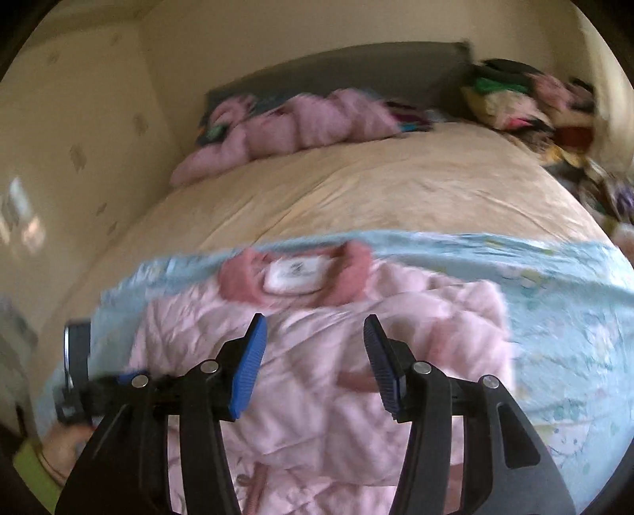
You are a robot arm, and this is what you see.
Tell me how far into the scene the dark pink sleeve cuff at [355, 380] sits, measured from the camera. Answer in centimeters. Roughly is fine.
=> 18
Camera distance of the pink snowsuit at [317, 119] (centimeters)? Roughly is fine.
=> 100
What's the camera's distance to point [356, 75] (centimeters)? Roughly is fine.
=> 132
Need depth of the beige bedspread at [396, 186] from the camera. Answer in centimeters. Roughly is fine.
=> 59
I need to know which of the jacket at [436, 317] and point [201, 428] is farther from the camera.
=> jacket at [436, 317]
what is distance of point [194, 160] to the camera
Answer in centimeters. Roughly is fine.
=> 121
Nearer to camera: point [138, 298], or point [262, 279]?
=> point [262, 279]
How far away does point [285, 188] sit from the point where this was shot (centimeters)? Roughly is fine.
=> 77
